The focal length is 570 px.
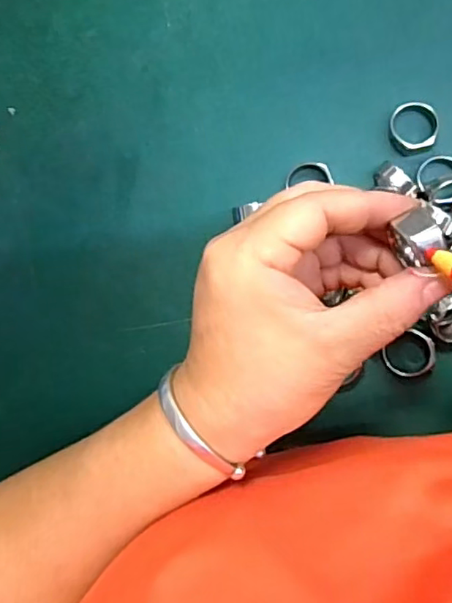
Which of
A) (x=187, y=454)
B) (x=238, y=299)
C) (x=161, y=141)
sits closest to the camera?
(x=238, y=299)

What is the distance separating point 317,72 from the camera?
31.3 centimetres

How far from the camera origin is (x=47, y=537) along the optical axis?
0.804 ft

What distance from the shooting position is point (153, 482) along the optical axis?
228mm

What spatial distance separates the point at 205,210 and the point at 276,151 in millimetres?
54

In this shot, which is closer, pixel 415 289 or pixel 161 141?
pixel 415 289

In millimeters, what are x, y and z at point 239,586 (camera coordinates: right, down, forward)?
(4, 92, 203)

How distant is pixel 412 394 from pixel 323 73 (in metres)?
0.184

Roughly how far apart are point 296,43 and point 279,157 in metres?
0.066

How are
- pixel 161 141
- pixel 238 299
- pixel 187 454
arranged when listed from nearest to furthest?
pixel 238 299, pixel 187 454, pixel 161 141

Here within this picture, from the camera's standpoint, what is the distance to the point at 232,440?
0.217m

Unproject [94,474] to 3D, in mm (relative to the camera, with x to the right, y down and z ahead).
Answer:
(-52, 67, 239)

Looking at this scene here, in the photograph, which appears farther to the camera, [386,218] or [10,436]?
[10,436]

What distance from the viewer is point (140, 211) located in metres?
0.336

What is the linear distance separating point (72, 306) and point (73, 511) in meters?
0.138

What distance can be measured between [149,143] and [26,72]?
89 millimetres

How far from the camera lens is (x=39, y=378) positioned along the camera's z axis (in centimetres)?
35.6

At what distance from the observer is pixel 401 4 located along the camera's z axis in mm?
301

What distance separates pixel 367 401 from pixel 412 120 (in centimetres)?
15.6

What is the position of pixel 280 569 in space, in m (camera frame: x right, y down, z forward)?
(0.018, 0.089, 0.207)

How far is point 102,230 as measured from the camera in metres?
0.340

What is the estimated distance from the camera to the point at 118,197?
1.103ft
